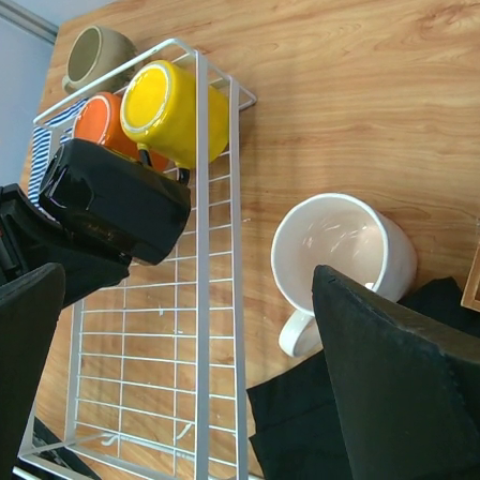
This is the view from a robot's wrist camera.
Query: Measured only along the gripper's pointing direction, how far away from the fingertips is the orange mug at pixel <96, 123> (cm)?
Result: 28.3 centimeters.
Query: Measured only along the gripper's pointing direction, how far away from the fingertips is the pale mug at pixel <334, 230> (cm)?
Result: 14.2 centimeters.
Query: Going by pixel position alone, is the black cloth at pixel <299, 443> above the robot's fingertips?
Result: Nope.
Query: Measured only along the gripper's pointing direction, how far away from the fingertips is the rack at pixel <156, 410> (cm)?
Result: 6.2 centimeters.
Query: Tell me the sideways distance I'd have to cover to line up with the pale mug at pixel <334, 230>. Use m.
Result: Right by 0.117 meters.
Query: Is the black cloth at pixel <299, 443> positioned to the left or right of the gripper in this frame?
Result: Right.
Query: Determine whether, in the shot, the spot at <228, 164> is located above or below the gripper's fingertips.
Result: Above.
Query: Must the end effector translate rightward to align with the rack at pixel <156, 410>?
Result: Nope.
